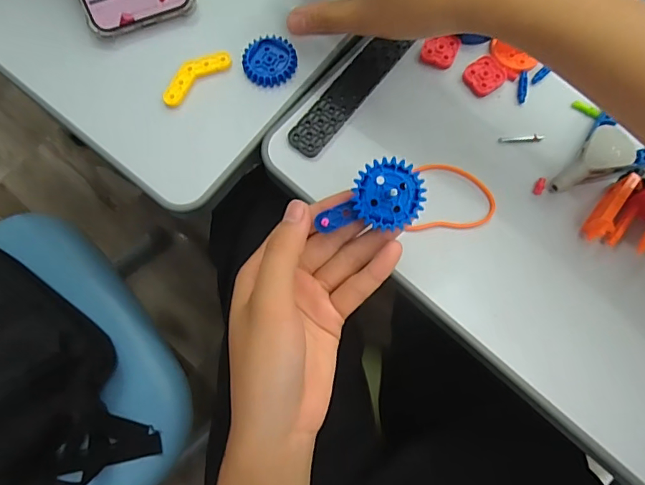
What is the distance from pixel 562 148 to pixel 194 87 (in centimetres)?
26.7

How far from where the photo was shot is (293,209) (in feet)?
0.82

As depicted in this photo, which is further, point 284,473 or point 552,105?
point 552,105

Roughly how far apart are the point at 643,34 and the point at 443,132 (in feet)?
0.46

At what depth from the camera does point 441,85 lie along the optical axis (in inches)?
13.20

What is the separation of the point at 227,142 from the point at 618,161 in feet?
0.88

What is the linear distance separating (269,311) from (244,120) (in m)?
0.16

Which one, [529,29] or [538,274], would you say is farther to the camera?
[538,274]

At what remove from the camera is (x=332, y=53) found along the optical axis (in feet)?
1.12

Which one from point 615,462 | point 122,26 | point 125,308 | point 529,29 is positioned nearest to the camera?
point 529,29

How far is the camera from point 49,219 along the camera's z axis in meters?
0.61

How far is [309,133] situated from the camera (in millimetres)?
322

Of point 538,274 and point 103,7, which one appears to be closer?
point 538,274

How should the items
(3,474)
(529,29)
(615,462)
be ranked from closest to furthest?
(529,29) < (615,462) < (3,474)

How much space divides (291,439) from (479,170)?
21.5cm

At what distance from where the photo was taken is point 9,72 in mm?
353

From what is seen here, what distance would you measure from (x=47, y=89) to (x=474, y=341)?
1.155 feet

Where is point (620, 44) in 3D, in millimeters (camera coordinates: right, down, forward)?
(135, -90, 209)

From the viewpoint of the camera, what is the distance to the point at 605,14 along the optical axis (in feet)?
0.69

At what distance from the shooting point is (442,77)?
33.7 cm

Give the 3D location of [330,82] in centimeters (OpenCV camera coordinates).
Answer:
(0.6, -11.5, 33.0)

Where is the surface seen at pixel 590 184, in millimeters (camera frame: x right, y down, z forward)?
(185, -40, 317)

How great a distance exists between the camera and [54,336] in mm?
492
